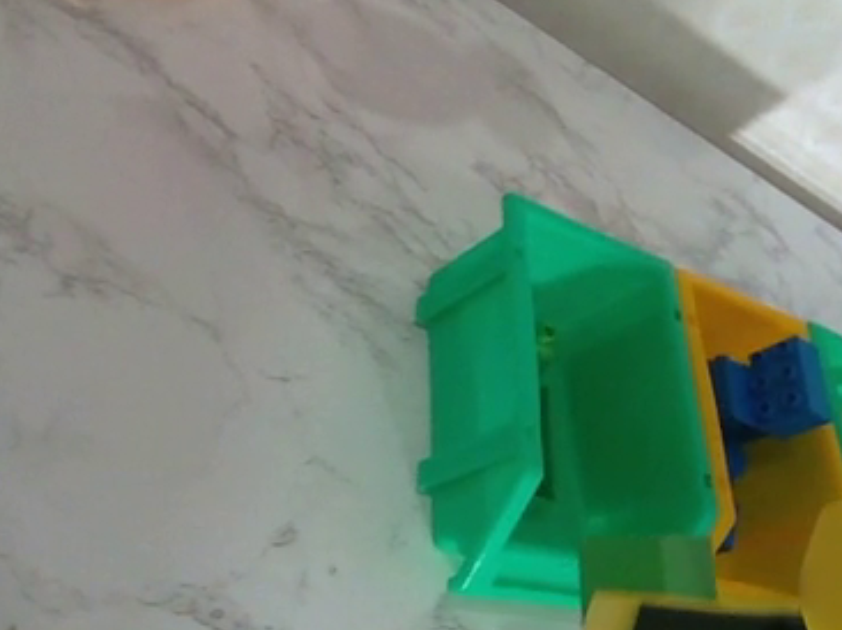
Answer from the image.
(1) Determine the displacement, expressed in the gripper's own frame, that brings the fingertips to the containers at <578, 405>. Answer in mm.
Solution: Right 124 mm, then down 243 mm, then forward 333 mm.
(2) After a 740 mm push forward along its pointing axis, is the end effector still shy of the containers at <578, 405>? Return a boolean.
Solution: False
